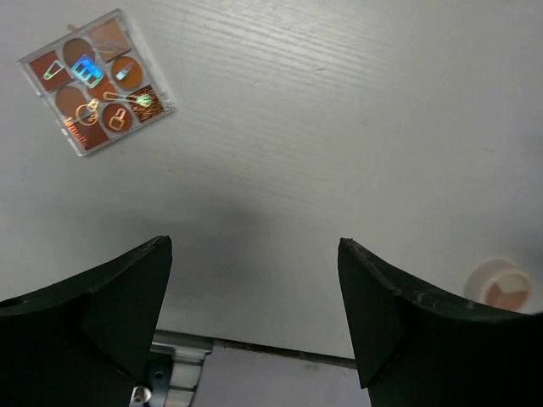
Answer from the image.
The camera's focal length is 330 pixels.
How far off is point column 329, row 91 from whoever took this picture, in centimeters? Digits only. 23.0
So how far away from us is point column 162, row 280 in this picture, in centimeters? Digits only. 13.8
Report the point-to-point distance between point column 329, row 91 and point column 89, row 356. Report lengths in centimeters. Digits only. 20.9
